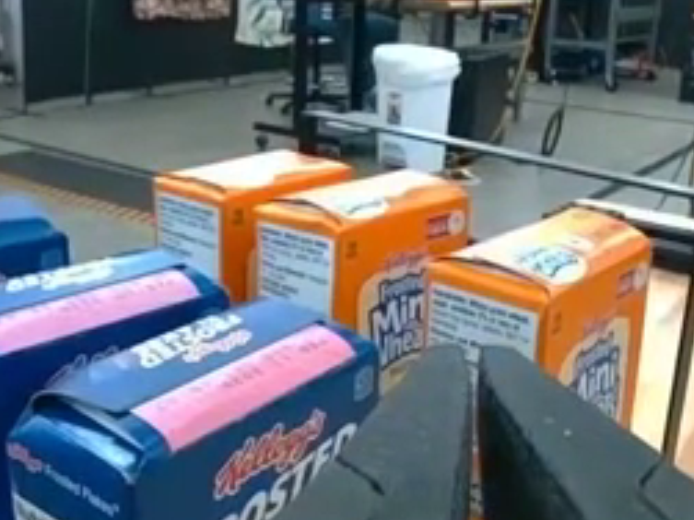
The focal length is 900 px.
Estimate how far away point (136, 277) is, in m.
0.235
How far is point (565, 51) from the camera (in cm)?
597.0
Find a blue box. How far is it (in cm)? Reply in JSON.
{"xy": [172, 443], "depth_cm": 17.0}
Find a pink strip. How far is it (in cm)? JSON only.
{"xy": [222, 396], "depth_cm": 18.1}
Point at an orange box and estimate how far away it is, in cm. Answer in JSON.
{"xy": [208, 195], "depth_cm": 33.6}
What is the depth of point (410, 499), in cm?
6.7
